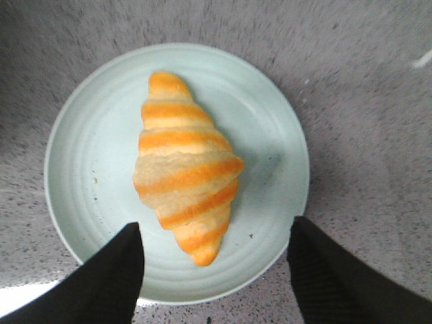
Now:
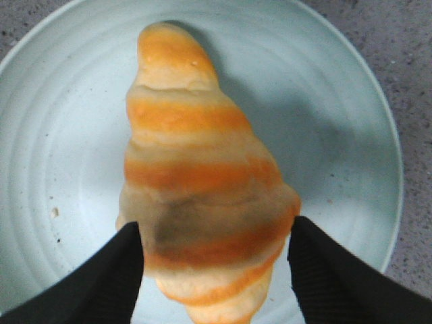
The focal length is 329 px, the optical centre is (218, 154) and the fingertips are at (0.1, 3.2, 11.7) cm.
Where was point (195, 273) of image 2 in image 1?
[178, 194]
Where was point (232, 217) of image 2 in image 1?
[199, 158]
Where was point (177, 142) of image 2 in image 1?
[167, 122]
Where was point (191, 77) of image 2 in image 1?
[176, 93]
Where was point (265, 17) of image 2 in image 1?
[219, 67]
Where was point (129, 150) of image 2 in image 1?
[141, 133]
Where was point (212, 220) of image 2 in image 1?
[187, 160]
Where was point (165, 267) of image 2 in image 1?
[160, 192]
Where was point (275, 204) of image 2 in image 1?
[223, 156]
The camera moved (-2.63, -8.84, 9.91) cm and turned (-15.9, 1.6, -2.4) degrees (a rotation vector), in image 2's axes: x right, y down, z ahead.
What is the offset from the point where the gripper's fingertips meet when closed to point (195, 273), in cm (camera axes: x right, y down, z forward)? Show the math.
Match in image 1: (178, 194)
Lens distortion: small
Corrected for the turn = (178, 194) rotated by (15.9, -1.6, 2.4) degrees = (169, 100)
Shift in y = 100 - 273 = -173 px
Pixels from centre = 100 - 154 = -54 px
Depth = (focal length * move down - pixels from centre * move ahead) / shift = (329 * (-8.84) - (-54) * 9.91) / (-173) = (-2908.36 - (-535.14)) / (-173) = -2373.22 / (-173) = 13.7 cm
Right of the camera = (x - centre x) * depth / focal length = (195 - 218) * 13.7 / 329 = -1.0 cm
Down from the camera = (y - centre y) * depth / focal length = (273 - 154) * 13.7 / 329 = 5.0 cm
Offset = (right, down, depth) - fingertips = (-1.0, 5.0, 13.7) - (0.1, 3.2, 11.7) = (-1.1, 1.8, 2.0) cm
Is that point where the fingertips would close? no
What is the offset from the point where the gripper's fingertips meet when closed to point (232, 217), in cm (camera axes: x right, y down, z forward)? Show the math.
Match in image 1: (199, 158)
Lens distortion: small
Corrected for the turn = (199, 158) rotated by (15.9, -1.6, 2.4) degrees = (191, 63)
Shift in y = 63 - 217 = -154 px
Pixels from centre = 63 - 154 = -91 px
Depth = (focal length * move down - pixels from centre * move ahead) / shift = (329 * (-8.84) - (-91) * 9.91) / (-154) = (-2908.36 - (-901.81)) / (-154) = -2006.55 / (-154) = 13.0 cm
Right of the camera = (x - centre x) * depth / focal length = (232 - 218) * 13.0 / 329 = 0.6 cm
Down from the camera = (y - centre y) * depth / focal length = (217 - 154) * 13.0 / 329 = 2.5 cm
Offset = (right, down, depth) - fingertips = (0.6, 2.5, 13.0) - (0.1, 3.2, 11.7) = (0.5, -0.7, 1.3) cm
Is that point where the fingertips would close? no
